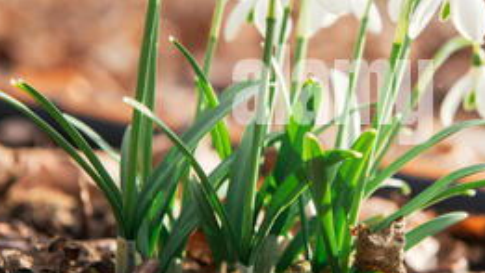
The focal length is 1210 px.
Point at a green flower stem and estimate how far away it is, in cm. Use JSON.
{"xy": [138, 119], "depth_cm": 30.9}
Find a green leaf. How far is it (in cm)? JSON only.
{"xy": [192, 162], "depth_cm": 29.7}
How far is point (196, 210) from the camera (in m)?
0.315
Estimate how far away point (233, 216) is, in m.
0.314
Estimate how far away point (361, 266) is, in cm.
30.4
